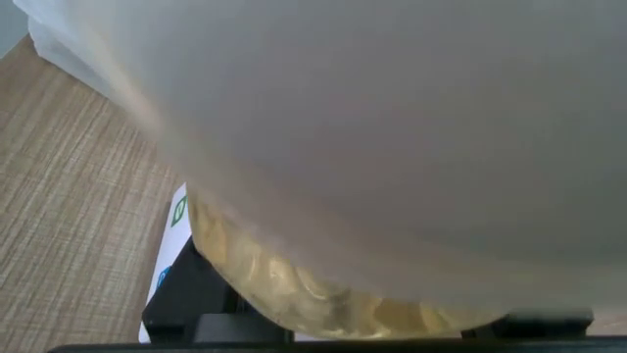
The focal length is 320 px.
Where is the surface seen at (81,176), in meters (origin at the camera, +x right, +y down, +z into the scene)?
(-0.138, 0.001, 0.191)

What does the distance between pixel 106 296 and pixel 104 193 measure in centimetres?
6.2

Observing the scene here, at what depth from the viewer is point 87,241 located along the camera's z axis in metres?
0.17

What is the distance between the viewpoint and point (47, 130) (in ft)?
0.64

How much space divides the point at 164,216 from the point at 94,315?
0.220ft

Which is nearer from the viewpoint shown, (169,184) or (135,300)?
(135,300)

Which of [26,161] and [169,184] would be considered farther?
[169,184]

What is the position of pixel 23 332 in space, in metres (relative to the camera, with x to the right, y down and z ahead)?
(-0.127, 0.070, 0.141)

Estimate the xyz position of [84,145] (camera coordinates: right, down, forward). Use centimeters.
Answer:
(-14.4, -1.9, 20.3)

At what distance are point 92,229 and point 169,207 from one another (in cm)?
4.6

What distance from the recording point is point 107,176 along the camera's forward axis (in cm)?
20.1

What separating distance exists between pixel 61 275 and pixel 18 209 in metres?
0.04

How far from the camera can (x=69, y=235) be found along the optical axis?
0.17 meters

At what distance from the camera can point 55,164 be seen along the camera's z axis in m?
0.19

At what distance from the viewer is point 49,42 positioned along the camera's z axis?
0.21 metres

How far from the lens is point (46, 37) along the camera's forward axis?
0.686 ft

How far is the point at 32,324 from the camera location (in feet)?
0.47

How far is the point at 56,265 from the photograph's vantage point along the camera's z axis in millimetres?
161

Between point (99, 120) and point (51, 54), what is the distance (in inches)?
2.08
